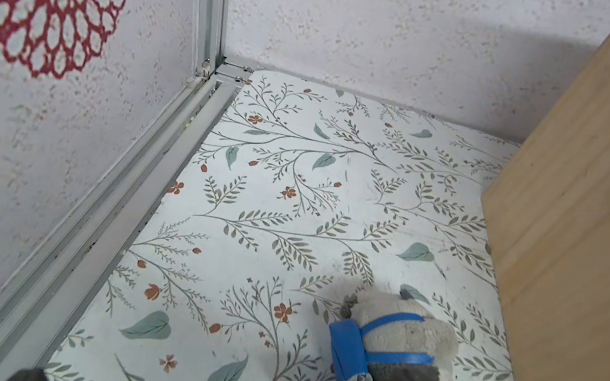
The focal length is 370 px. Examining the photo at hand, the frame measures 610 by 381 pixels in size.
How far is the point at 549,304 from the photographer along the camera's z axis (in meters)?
0.294

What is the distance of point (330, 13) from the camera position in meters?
0.496

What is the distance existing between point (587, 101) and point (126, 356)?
37.7 centimetres

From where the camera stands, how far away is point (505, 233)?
37.4 cm

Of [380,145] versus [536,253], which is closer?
[536,253]

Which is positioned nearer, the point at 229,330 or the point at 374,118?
the point at 229,330

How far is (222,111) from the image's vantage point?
449 millimetres

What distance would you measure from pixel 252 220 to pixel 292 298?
75 mm

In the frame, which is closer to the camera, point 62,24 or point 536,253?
point 62,24

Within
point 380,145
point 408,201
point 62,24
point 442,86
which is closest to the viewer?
point 62,24

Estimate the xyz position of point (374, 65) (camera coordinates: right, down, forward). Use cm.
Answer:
(8.8, -15.9, 52.7)

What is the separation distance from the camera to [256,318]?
0.890 feet

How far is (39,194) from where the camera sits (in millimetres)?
274

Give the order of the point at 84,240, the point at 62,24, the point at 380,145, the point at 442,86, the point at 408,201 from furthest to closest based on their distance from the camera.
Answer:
the point at 442,86
the point at 380,145
the point at 408,201
the point at 84,240
the point at 62,24

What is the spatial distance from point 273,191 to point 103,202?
0.541ft

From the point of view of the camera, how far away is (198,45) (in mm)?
454

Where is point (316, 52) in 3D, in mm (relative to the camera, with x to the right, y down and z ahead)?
(11, -183, 533)

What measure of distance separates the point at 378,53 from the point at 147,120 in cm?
31.1

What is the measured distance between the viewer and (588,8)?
439mm

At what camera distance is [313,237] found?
33.2 cm

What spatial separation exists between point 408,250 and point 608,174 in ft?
0.453

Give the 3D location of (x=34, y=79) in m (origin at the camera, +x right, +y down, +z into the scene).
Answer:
(-0.196, -0.076, 0.236)

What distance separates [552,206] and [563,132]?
0.061 m
